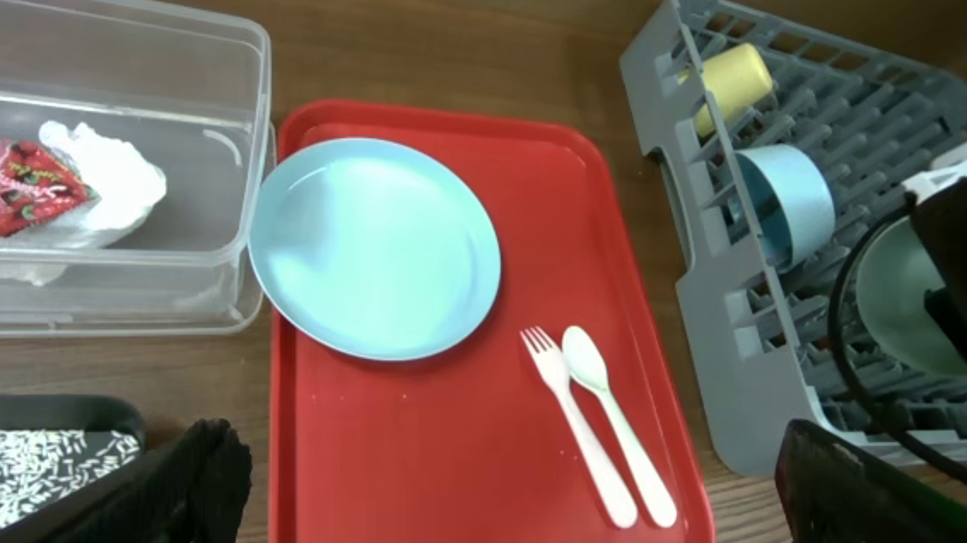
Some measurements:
Question: how far is the red tray at pixel [427, 467] away from the gripper tips
Answer in millimeters. Format: JSON
Answer: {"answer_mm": 295}

Question: Relative to the hand, does the pale blue plate at pixel [373, 239] fall on the left or right? Format: JSON
Answer: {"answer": "left"}

Question: What is the projected distance from the fingertips to the pale blue plate at pixel [373, 239] along the approach direction? Answer in millimeters. Format: JSON
Answer: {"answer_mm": 321}

